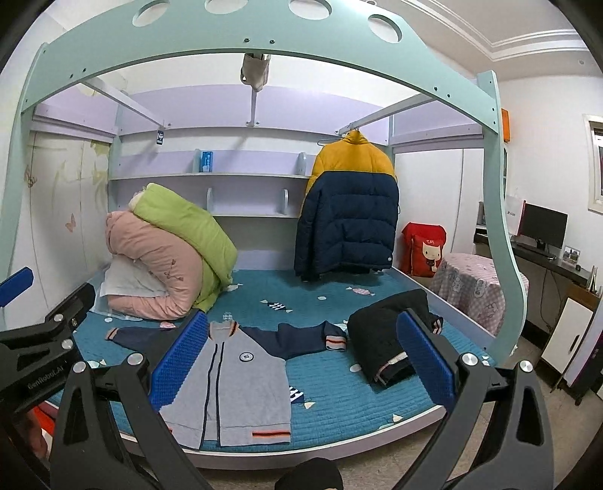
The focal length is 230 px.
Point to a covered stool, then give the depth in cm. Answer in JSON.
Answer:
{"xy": [471, 286], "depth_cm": 88.2}

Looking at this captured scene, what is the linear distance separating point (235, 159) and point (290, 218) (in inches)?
19.49

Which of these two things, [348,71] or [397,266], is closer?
[348,71]

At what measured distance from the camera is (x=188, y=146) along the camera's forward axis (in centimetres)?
121.8

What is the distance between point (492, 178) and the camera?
27.40 inches

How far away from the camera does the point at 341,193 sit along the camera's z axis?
116.4cm

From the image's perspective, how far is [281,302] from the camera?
1149mm

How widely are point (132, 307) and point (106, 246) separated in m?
0.705

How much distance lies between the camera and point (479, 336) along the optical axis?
75.2 centimetres

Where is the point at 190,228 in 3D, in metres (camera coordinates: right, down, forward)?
(-0.503, -0.077, 0.970)

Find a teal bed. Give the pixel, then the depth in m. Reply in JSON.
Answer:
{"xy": [331, 392], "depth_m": 0.605}

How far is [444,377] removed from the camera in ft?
0.201

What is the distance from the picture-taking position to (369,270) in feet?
4.778

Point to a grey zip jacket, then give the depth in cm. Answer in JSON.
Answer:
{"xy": [230, 388], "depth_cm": 57.7}

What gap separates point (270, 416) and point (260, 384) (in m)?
0.128

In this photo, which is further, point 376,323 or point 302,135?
point 302,135

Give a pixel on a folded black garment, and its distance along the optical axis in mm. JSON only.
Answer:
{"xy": [388, 335], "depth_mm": 659}

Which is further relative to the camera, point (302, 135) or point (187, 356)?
point (302, 135)

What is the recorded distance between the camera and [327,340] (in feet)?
2.766

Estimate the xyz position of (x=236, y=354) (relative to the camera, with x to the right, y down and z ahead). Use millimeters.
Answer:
(-232, 383, 740)

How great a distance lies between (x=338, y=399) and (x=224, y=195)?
1206mm
